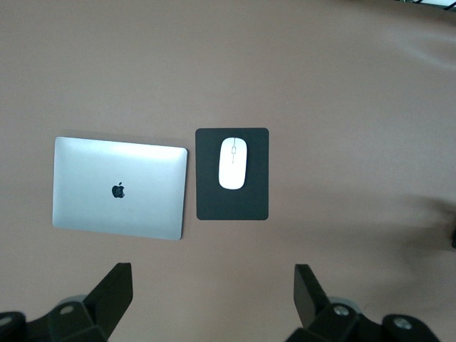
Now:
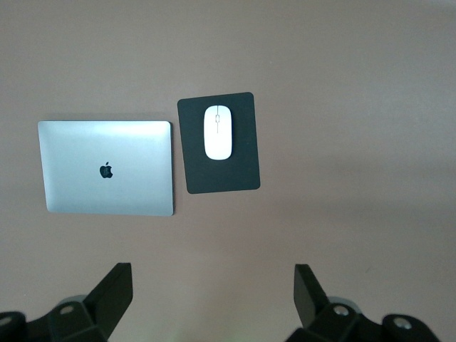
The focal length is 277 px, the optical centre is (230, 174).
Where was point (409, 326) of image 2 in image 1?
on the gripper
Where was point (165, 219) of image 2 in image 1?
[171, 243]
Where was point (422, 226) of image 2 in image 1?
[418, 266]
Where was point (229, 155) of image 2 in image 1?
[241, 185]
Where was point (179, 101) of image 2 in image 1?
[197, 130]
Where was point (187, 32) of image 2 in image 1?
[211, 67]
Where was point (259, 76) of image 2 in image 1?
[275, 114]
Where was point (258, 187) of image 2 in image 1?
[266, 218]
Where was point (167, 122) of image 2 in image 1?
[184, 149]
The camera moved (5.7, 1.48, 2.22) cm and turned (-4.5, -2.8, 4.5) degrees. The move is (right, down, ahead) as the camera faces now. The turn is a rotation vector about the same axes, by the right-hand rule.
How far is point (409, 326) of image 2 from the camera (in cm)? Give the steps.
Same point in image 1: it moves with the camera, so can't triangulate
Depth by eye ≈ 9.5 cm
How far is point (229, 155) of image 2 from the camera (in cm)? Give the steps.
Same point in image 1: (241, 185)
Lens distortion: small
Without the rotation = (241, 185) rotated by (4.5, 2.8, -4.5) degrees = (255, 162)
Parallax in x = 255 - 229 = 26 px
Pixels from centre = 255 - 230 = 25 px
Depth = (focal length · move right - pixels from centre · move ahead) / parallax = (277 · 5.7 - 25 · 2.22) / 26 = (1578.9 - 55.5) / 26 = 1523.4 / 26 = 58.6 cm
